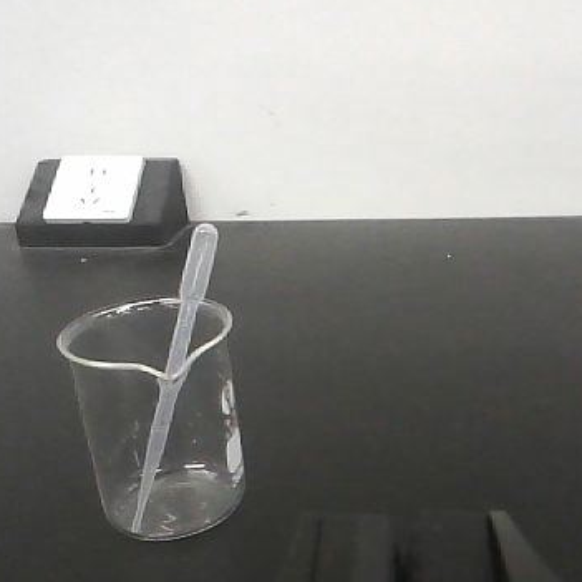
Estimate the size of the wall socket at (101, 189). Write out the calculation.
Actual span ≈ 8.8 cm
Edges: (50, 189), (138, 189)
Span in pixels = 138 − 50 = 88 px
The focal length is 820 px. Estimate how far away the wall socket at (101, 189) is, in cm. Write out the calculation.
Depth = focal length × actual span / span in pixels = 820 × 8.8 / 88 = 82.0 cm
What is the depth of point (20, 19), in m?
0.809
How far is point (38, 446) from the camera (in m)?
0.473
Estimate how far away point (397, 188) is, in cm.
87.1
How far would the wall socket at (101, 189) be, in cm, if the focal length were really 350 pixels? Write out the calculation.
Depth = focal length × actual span / span in pixels = 350 × 8.8 / 88 = 35.0 cm
